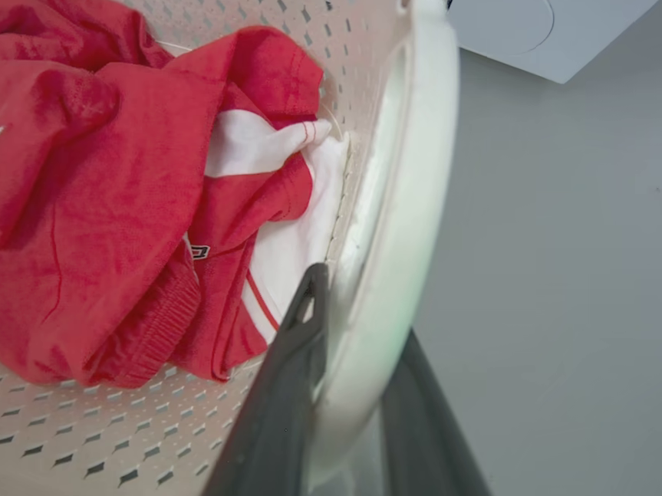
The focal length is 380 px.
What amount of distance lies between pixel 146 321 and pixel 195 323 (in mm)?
30

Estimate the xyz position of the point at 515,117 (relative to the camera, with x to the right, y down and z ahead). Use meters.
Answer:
(0.230, -0.164, 0.470)

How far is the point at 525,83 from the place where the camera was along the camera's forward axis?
0.475 meters

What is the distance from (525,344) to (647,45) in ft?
1.392

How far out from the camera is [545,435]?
1.353ft

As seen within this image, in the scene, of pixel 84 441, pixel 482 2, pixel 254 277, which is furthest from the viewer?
pixel 482 2

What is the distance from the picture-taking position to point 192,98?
0.213m

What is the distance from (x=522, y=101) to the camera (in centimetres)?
47.3

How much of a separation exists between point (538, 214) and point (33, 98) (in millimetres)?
480

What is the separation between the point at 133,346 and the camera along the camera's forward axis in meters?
0.198

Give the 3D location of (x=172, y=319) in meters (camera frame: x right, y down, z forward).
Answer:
(-0.086, 0.038, 0.206)

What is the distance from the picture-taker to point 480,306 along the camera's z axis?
43.8 cm

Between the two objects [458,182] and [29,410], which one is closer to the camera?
[29,410]

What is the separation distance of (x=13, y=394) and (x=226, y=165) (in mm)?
158

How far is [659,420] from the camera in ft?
1.359

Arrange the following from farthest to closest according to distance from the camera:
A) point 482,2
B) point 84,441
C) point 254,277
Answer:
1. point 482,2
2. point 254,277
3. point 84,441

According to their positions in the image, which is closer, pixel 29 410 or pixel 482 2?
pixel 29 410

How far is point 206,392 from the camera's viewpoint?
0.215m

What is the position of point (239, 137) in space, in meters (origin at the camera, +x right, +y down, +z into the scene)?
(-0.053, -0.064, 0.221)

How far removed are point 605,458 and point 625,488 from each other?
0.131ft

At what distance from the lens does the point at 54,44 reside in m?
0.222

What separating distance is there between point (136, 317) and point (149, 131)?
0.329ft

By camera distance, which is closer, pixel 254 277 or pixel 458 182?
pixel 254 277
